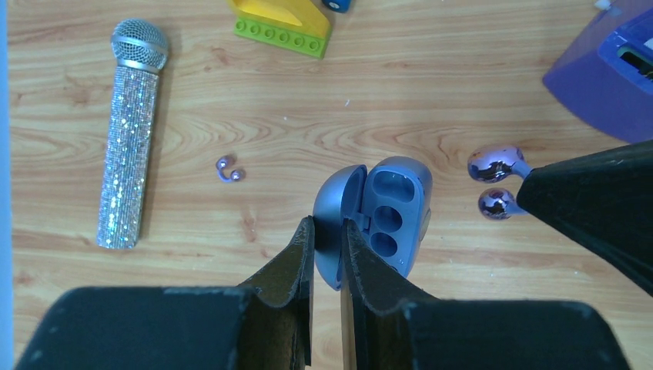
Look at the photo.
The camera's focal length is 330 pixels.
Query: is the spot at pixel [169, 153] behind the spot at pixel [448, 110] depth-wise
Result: yes
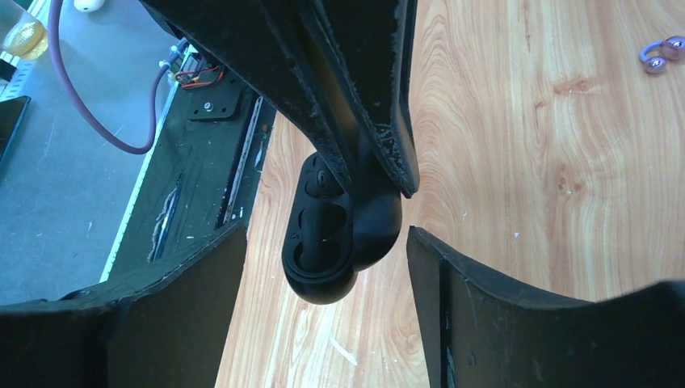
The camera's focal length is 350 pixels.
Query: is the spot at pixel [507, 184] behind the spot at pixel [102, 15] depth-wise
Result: no
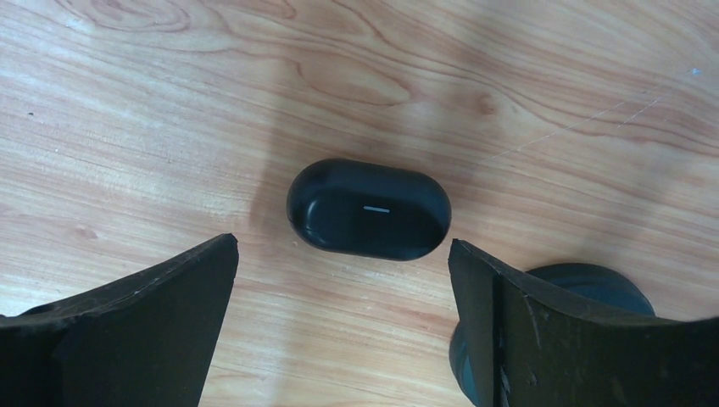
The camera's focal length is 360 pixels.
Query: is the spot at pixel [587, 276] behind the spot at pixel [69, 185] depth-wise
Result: yes
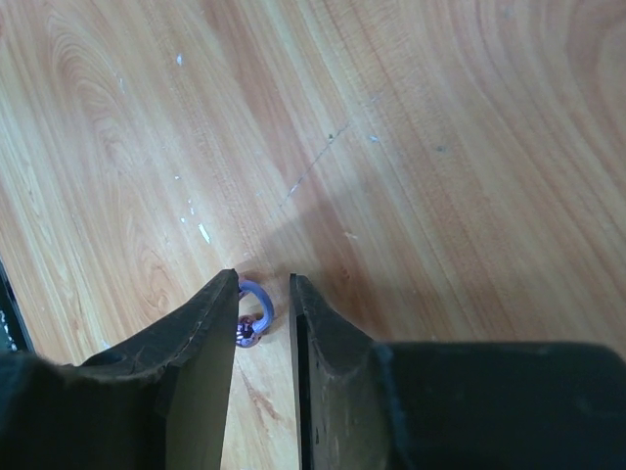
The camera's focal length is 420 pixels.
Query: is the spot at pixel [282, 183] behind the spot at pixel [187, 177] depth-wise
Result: no
